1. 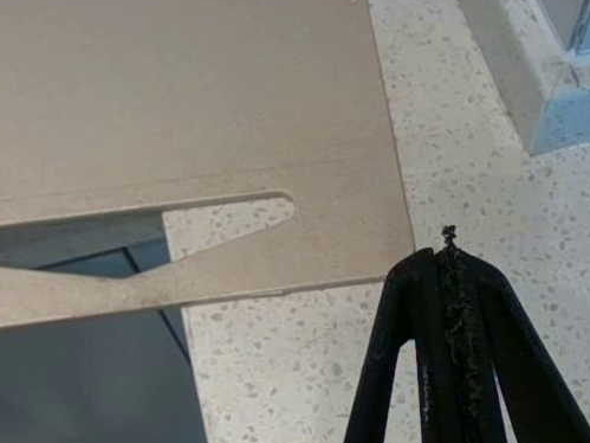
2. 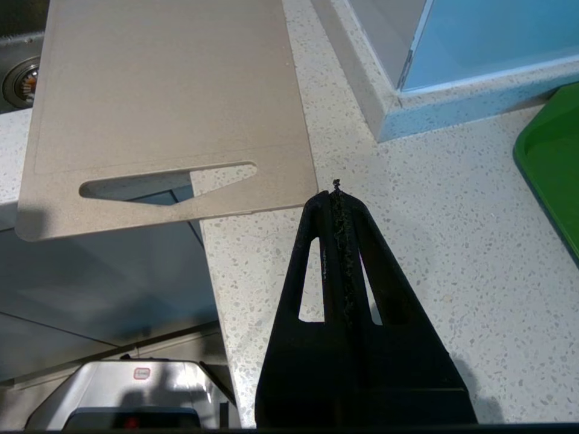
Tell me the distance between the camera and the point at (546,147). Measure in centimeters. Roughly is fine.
35 cm, roughly.
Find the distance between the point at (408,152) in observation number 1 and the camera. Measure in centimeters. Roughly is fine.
It's about 36 cm away.
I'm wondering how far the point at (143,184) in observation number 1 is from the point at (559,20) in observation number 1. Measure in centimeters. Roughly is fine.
Estimated: 19 cm.
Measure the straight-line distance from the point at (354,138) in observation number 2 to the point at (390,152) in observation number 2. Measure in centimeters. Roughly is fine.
About 3 cm, straight-line.
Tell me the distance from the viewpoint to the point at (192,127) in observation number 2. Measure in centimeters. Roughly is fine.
The point at (192,127) in observation number 2 sits about 36 cm away.
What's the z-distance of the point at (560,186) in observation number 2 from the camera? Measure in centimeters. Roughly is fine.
The point at (560,186) in observation number 2 sits about 34 cm away.
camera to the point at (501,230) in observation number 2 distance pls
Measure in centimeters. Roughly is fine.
The point at (501,230) in observation number 2 sits about 32 cm away.
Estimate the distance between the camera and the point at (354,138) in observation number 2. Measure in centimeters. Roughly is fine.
Somewhere near 36 cm.
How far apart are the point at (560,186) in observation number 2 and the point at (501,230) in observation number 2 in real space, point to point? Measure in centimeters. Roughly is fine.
Around 8 cm.
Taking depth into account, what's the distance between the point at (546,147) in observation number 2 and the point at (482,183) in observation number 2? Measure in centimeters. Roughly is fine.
About 8 cm, straight-line.
